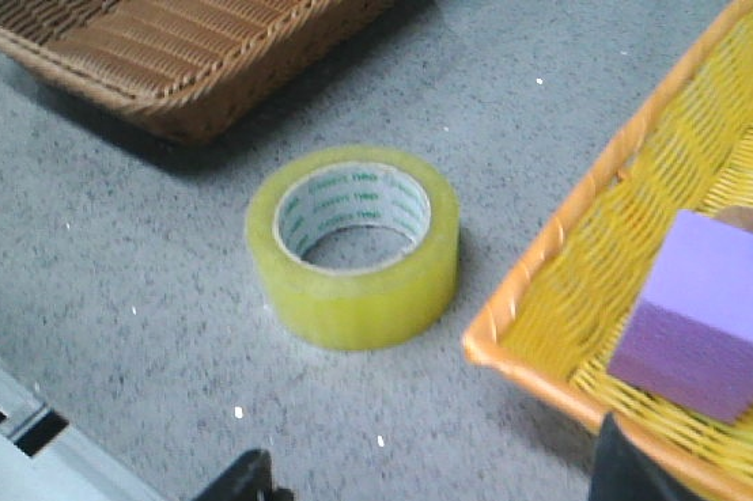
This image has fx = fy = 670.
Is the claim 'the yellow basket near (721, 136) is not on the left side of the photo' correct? Yes
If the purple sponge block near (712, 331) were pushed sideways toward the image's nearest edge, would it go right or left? Right
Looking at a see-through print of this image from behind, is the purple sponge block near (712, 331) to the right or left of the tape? Left
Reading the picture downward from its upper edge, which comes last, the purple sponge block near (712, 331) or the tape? The purple sponge block
